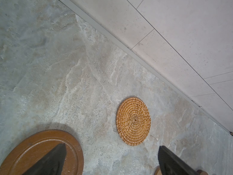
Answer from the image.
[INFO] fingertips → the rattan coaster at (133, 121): 16.5 centimeters
